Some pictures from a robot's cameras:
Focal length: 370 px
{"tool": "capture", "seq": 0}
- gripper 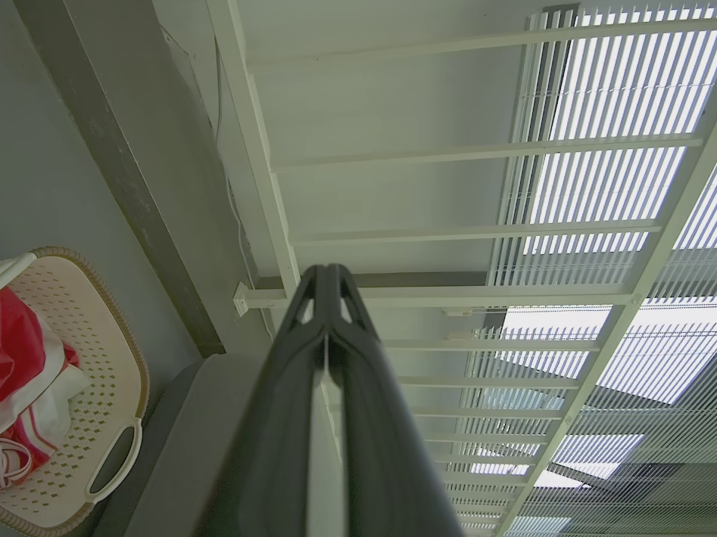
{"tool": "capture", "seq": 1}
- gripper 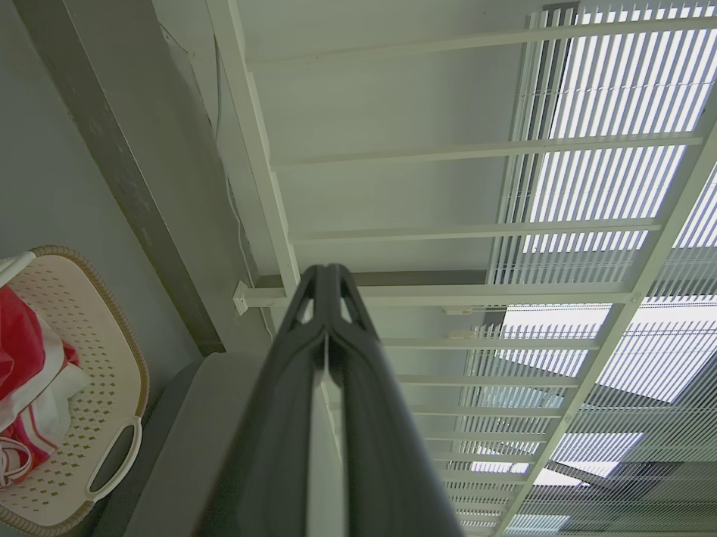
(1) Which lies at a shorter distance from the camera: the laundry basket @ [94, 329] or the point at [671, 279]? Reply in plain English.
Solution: The laundry basket @ [94, 329].
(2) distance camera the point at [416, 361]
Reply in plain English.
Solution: Estimated at 129.3 cm.
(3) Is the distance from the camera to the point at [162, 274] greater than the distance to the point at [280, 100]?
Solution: Nope
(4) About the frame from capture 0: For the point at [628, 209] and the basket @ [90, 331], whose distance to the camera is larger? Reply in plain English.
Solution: The point at [628, 209] is further away.
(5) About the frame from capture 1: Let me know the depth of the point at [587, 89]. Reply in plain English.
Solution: The camera is 84.4 cm from the point at [587, 89].
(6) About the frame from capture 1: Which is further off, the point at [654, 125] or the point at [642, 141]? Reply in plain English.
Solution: The point at [654, 125] is deeper.
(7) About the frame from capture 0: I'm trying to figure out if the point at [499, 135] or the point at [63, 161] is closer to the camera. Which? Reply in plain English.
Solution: The point at [63, 161] is closest.
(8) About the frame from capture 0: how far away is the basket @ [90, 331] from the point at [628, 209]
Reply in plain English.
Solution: approx 121.3 cm
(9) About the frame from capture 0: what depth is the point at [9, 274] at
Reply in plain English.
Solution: Around 28.9 cm.
